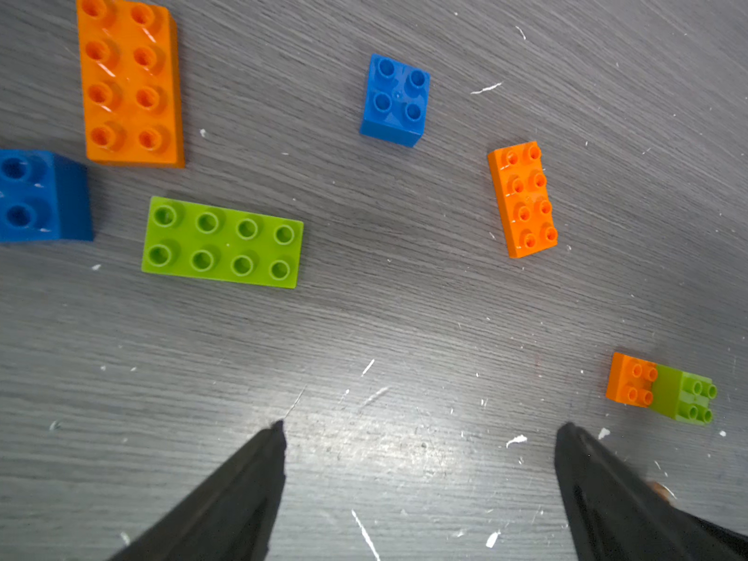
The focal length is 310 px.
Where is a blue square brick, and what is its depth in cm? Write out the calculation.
Position in the image: (396, 99)
Edge pixels: (366, 96), (427, 105)
Size in pixels = sqrt((427 - 366)^2 + (105 - 96)^2) = 62 px
Real size: about 3.1 cm
Distance from the camera = focal length * real size / size in pixels = 310 * 3.1 / 62 = 15.5 cm
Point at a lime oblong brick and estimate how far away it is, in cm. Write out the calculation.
Position in the image: (222, 241)
Edge pixels: (218, 280), (228, 209)
Size in pixels = sqrt((228 - 218)^2 + (280 - 209)^2) = 72 px
Real size: about 3.1 cm
Distance from the camera = focal length * real size / size in pixels = 310 * 3.1 / 72 = 13.3 cm
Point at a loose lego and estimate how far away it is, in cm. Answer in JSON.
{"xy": [268, 253], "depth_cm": 15.0}
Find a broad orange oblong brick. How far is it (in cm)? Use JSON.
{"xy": [131, 83], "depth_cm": 13.2}
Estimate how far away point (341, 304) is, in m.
0.171
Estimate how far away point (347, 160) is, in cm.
17.1
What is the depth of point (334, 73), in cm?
16.8
